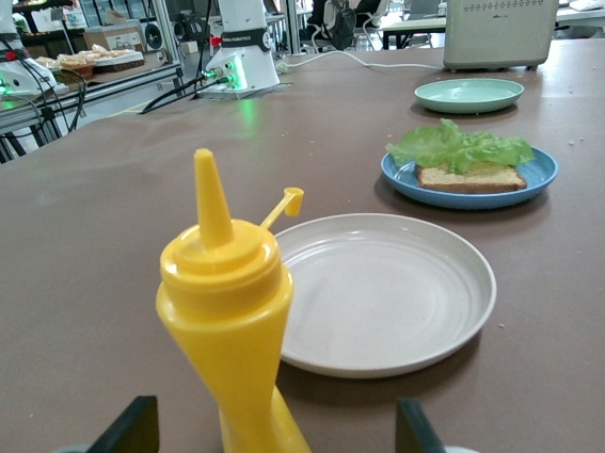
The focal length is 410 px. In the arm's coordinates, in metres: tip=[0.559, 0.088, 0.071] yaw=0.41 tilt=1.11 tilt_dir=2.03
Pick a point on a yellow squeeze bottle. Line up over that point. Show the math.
Yellow squeeze bottle: pixel (225, 292)
Going straight down, the gripper lands at: (280, 407)
Offset right in the picture ≈ -0.006 m
Offset up in the picture ≈ -0.011 m (measured parallel to the ground, though from here the point appears above the landing spot)
Picture right, in the arm's axes = (cos(yaw), sin(yaw)) = (cos(0.41), sin(0.41)) = (0.917, 0.399)
Picture up, in the arm's axes = (-sin(yaw), cos(yaw)) = (-0.399, 0.917)
Move = offset right × picture right + offset up × picture up = -0.006 × (0.917, 0.399) + (-0.011) × (-0.399, 0.917) = (-0.001, -0.012) m
New position = tip + move = (0.559, 0.088) + (-0.001, -0.012) = (0.558, 0.076) m
Distance to move = √((-0.001)² + (-0.012)²) = 0.012 m
Already lined up (within 0.02 m)? 0.012 < 0.02, so yes
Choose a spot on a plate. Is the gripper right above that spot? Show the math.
Plate: pixel (394, 292)
Going straight down, the gripper lands at: (280, 407)
Offset right in the picture ≈ 0.074 m
Offset up in the picture ≈ 0.154 m
Picture right, in the arm's axes = (cos(yaw), sin(yaw)) = (cos(0.41), sin(0.41)) = (0.917, 0.399)
Picture up, in the arm's axes = (-sin(yaw), cos(yaw)) = (-0.399, 0.917)
Move = offset right × picture right + offset up × picture up = 0.074 × (0.917, 0.399) + 0.154 × (-0.399, 0.917) = (0.006, 0.171) m
New position = tip + move = (0.559, 0.088) + (0.006, 0.171) = (0.565, 0.259) m
Distance to move = √(0.006² + 0.171²) = 0.171 m
Lined up (within 0.02 m)? 0.171 ≥ 0.02, so no
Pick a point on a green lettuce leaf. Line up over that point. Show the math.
Green lettuce leaf: pixel (429, 146)
Going straight down, the gripper lands at: (280, 407)
Offset right in the picture ≈ 0.166 m
Offset up in the picture ≈ 0.401 m
Picture right, in the arm's axes = (cos(yaw), sin(yaw)) = (cos(0.41), sin(0.41)) = (0.917, 0.399)
Picture up, in the arm's axes = (-sin(yaw), cos(yaw)) = (-0.399, 0.917)
Move = offset right × picture right + offset up × picture up = 0.166 × (0.917, 0.399) + 0.401 × (-0.399, 0.917) = (-0.008, 0.434) m
New position = tip + move = (0.559, 0.088) + (-0.008, 0.434) = (0.551, 0.522) m
Distance to move = √((-0.008)² + 0.434²) = 0.434 m
Already lined up (within 0.02 m)? 0.434 ≥ 0.02, so no
